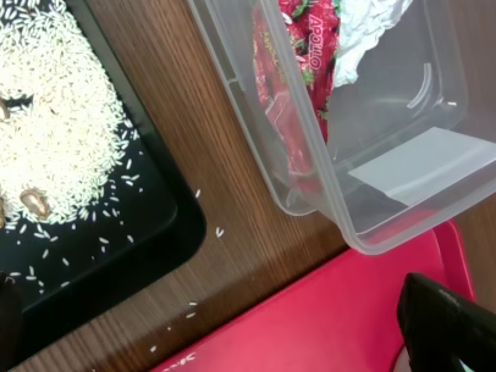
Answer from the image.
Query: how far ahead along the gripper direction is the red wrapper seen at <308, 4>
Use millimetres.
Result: 198 mm
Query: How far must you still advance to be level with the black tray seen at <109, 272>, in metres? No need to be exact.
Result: 0.14 m
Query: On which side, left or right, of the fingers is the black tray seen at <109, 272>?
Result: Left
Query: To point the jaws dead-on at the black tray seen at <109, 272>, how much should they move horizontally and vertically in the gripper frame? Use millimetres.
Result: Left: 70 mm, then down: 122 mm
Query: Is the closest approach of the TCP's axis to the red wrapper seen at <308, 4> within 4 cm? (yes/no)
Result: No
